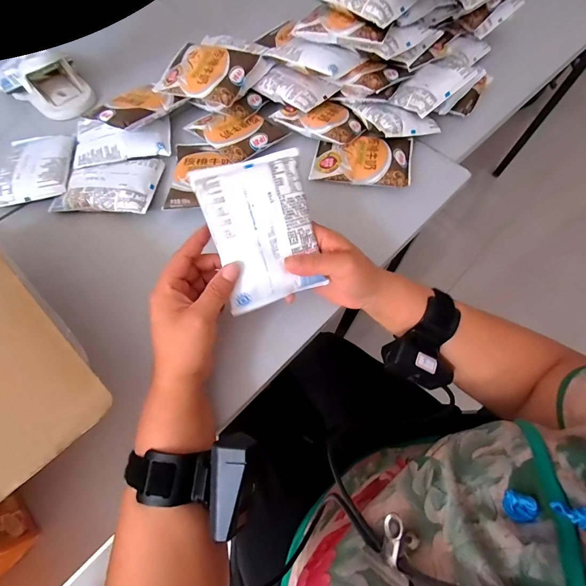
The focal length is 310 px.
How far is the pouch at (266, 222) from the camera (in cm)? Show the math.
Endpoints: (243, 161), (276, 301)
Physical span ≈ 13.3 cm
Span in pixels = sqrt((276 - 243)^2 + (301 - 161)^2) = 144 px
Depth = focal length * physical span / span in pixels = 310 * 13.3 / 144 = 28.6 cm
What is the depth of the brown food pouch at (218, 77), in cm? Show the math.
Endpoints: (155, 85), (267, 62)
Physical span ≈ 16.5 cm
Span in pixels = sqrt((267 - 155)^2 + (85 - 62)^2) = 114 px
Depth = focal length * physical span / span in pixels = 310 * 16.5 / 114 = 44.9 cm
